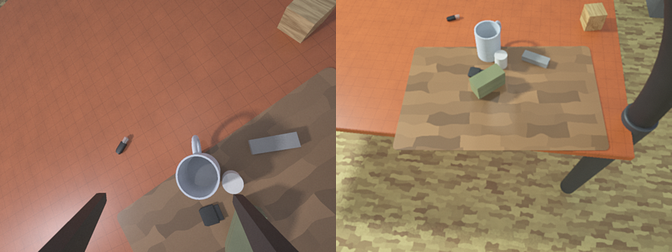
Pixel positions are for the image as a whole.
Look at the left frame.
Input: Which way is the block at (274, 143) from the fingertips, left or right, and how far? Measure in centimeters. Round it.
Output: 20 centimeters right.
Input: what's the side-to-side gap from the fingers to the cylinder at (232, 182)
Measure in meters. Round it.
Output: 0.12 meters right.
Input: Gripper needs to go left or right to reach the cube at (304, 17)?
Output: Right.
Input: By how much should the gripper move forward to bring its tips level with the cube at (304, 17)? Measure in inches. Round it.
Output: Approx. 10 inches.
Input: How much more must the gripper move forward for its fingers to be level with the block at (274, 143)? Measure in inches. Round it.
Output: Approx. 8 inches.
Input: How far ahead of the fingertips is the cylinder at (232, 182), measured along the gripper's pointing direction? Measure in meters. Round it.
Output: Approx. 0.19 meters.
